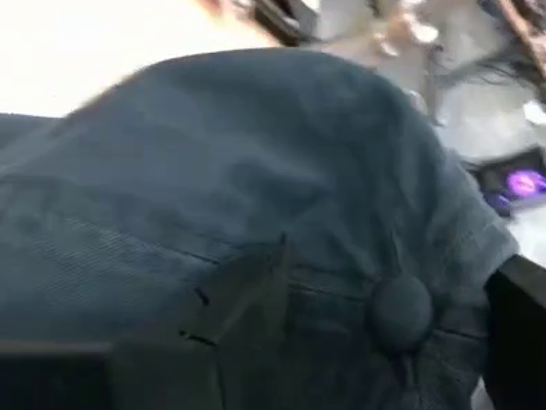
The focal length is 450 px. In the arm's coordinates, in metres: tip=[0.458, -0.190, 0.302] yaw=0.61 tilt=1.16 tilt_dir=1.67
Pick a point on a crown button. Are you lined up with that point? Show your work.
Crown button: pixel (402, 308)
Going straight down, the gripper lands at: (367, 247)
Error right in the image ≈ -0.010 m, after correcting for the viewing angle (in raw pixels, the point is right of the landing spot)
Error up in the image ≈ -0.019 m
Image right, in the arm's axes = (cos(yaw), sin(yaw)) = (cos(0.61), sin(0.61)) = (0.820, 0.573)
Image up, in the arm's axes = (-sin(yaw), cos(yaw)) = (-0.573, 0.820)
Move = error right × image right + error up × image up = -0.010 × (0.820, 0.573) + (-0.019) × (-0.573, 0.820) = (0.003, -0.021) m
Target = tip + move = (0.458, -0.190) + (0.003, -0.021) = (0.461, -0.211) m
Length of the move = √(0.003² + (-0.021)²) = 0.021 m
Lined up (within 0.02 m)? 0.021 ≥ 0.02, so no
